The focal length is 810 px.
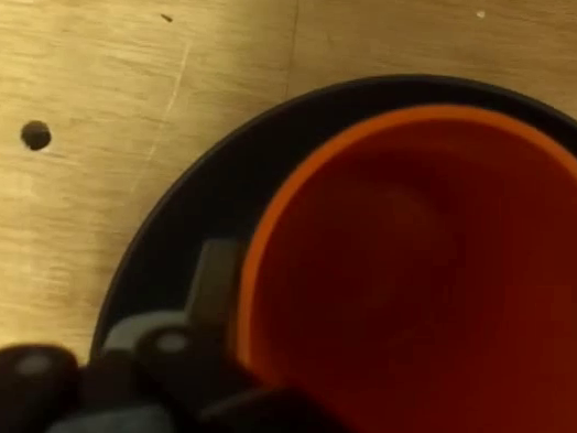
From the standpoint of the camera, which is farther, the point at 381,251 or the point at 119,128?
the point at 119,128

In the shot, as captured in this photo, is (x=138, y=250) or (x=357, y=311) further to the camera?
(x=357, y=311)

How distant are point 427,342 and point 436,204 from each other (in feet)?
0.118

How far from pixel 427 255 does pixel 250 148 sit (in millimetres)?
55

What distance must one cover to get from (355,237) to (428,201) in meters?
0.023

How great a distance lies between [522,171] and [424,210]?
4.7cm

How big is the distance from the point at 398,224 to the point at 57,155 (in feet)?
0.381

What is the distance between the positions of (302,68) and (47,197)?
0.310 ft

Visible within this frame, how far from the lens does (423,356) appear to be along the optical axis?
0.210 meters

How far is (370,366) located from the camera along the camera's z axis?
218 mm

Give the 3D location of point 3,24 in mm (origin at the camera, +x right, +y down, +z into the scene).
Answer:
(-93, -62, 260)

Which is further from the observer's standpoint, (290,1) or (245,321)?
(290,1)

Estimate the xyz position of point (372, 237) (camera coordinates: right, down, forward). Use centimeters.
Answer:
(2.2, 0.6, 21.7)

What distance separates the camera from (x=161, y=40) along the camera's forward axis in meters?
0.267

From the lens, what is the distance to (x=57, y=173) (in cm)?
26.1

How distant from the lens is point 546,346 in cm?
17.2

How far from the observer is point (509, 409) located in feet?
0.573

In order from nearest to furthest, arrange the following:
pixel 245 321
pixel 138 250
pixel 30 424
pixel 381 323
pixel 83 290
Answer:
pixel 30 424 < pixel 245 321 < pixel 138 250 < pixel 381 323 < pixel 83 290

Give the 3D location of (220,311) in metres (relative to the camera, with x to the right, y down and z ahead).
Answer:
(-0.011, 0.015, 0.131)

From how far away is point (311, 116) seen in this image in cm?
21.2

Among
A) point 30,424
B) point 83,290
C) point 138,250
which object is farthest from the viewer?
point 83,290

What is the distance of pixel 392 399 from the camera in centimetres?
20.4

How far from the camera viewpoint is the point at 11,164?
259mm
